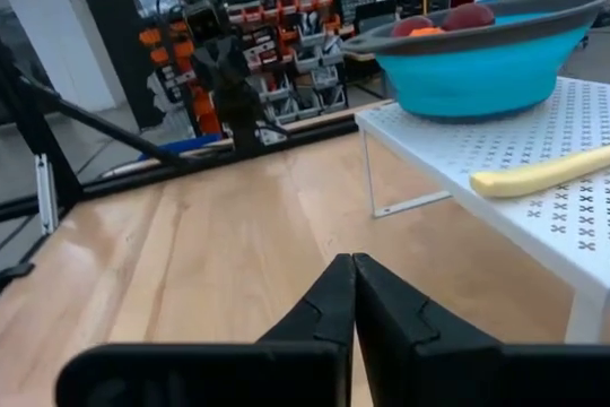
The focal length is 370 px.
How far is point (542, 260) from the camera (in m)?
0.179
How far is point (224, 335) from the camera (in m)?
0.349
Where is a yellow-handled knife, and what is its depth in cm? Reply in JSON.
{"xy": [520, 181], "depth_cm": 20.3}
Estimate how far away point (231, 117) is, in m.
0.719
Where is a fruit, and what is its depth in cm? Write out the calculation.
Position in the image: (417, 22)
Edges: (392, 32), (427, 19)
Size in the image = √((427 - 392)² + (32 - 19)²) = 37 px
Actual size ≈ 3.5 cm
Distance = focal length × actual size / size in the image = 370 × 3.5 / 37 = 35.0 cm
